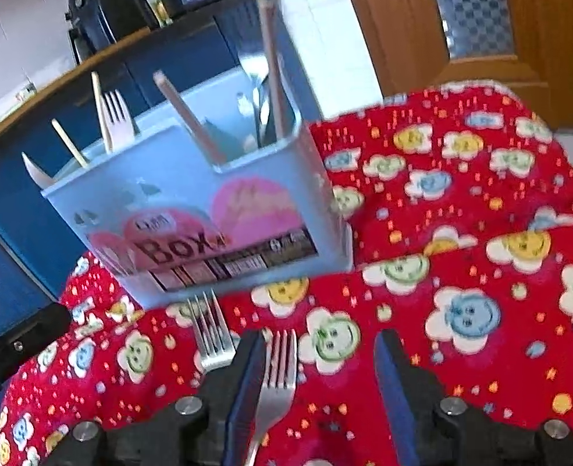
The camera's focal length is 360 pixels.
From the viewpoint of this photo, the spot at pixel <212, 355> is 22 cm away.
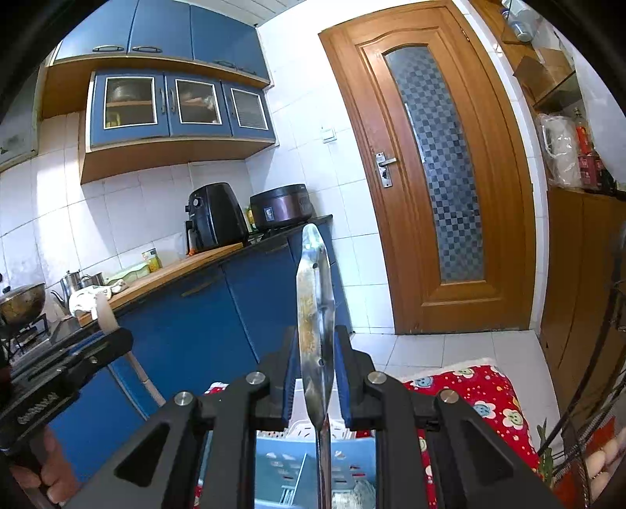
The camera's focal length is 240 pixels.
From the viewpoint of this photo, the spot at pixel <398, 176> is 106 cm away.
